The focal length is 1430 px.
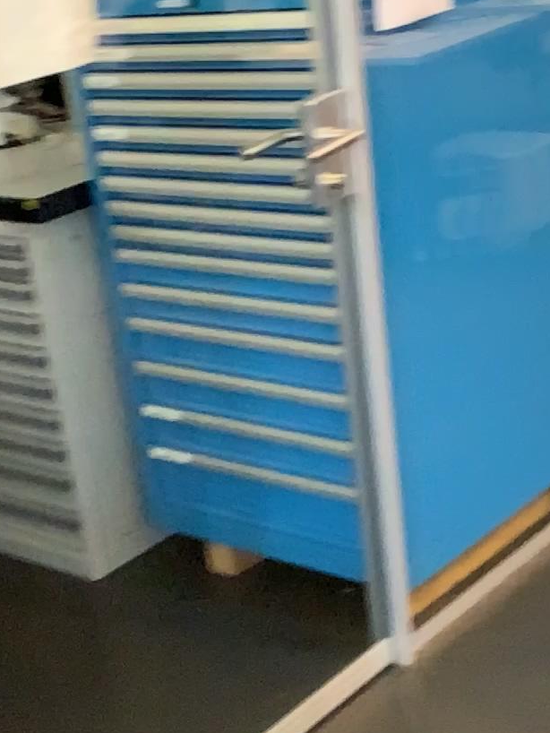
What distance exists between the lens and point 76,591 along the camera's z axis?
127 inches

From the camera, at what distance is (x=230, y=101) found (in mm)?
2751

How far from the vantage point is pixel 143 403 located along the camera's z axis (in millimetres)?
3238

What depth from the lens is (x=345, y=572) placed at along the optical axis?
3018 mm

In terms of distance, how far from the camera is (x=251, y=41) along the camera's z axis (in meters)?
2.67

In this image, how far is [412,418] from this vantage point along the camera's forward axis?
2.75 meters

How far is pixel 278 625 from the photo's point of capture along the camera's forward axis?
2.99 metres

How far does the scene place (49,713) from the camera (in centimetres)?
276
